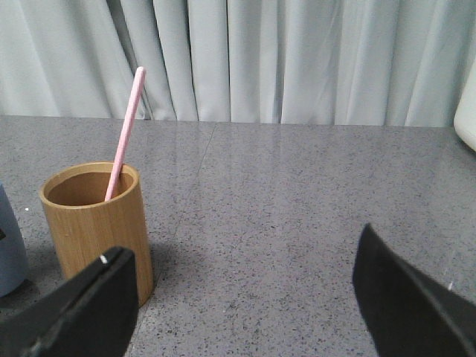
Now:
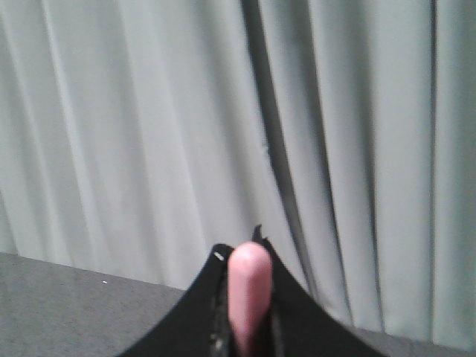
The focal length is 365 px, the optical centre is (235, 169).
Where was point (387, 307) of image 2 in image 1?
[200, 99]
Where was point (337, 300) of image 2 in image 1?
[163, 100]
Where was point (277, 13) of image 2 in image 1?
out of view
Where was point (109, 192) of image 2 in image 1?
out of view
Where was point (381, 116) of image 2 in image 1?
out of view
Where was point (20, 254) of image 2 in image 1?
out of view
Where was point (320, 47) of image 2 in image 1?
out of view
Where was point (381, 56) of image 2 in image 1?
out of view
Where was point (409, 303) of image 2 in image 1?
[214, 93]
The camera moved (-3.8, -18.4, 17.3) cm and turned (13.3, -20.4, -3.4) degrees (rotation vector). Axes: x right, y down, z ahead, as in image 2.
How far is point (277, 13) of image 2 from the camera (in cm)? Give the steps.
Same point in image 1: out of view, so can't triangulate
Depth ≈ 52.5 cm
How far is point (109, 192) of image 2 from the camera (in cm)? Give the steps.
Same point in image 1: out of view, so can't triangulate
Depth ≈ 78.2 cm
